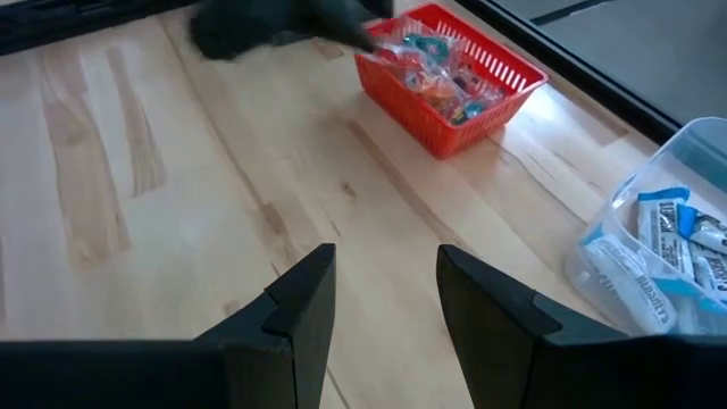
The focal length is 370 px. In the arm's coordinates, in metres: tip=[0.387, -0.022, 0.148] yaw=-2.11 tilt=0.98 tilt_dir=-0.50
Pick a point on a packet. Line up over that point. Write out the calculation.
Packet: pixel (660, 238)
Going straight down, the gripper lands at: (389, 373)
Error right in the image ≈ 0.198 m
Error up in the image ≈ 0.086 m
Image right, in the arm's axes = (cos(yaw), sin(yaw)) = (cos(-2.11), sin(-2.11)) = (-0.513, -0.858)
Image up, in the arm's axes = (-sin(yaw), cos(yaw)) = (0.858, -0.513)
Move = error right × image right + error up × image up = 0.198 × (-0.513, -0.858) + 0.086 × (0.858, -0.513) = (-0.028, -0.214) m
New position = tip + move = (0.387, -0.022) + (-0.028, -0.214) = (0.359, -0.236) m
Length of the move = √((-0.028)² + (-0.214)²) = 0.216 m
Already lined up (within 0.02 m)? 0.216 ≥ 0.02, so no
